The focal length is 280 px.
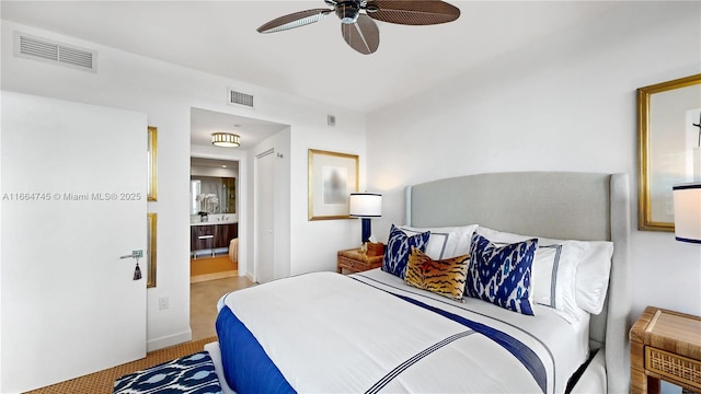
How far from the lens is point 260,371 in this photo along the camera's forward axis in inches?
45.3

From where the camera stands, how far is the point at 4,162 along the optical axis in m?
1.91

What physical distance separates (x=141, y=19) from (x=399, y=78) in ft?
7.32

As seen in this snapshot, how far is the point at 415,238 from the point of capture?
242 cm

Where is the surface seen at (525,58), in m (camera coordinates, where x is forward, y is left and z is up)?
(2.32, -1.47, 1.17)

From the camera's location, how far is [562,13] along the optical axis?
6.32 ft

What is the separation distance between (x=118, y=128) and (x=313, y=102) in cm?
204

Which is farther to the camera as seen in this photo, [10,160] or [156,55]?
[156,55]

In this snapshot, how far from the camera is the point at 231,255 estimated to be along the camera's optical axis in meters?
5.66

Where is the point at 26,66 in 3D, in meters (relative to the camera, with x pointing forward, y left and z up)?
(2.07, 2.44, 0.99)

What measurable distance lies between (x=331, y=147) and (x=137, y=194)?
7.09ft

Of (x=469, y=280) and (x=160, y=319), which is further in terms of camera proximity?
(x=160, y=319)

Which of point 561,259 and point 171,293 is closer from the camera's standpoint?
point 561,259

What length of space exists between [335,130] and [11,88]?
2.87m

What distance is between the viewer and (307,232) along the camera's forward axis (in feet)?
11.5

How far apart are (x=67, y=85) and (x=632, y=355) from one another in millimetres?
4181

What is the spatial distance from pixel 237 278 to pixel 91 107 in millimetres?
3354

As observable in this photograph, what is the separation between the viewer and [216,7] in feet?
6.13

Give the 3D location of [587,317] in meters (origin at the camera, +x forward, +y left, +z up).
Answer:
(1.69, -1.46, -0.74)

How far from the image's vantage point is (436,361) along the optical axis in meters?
1.05

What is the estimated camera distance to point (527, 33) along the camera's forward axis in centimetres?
216
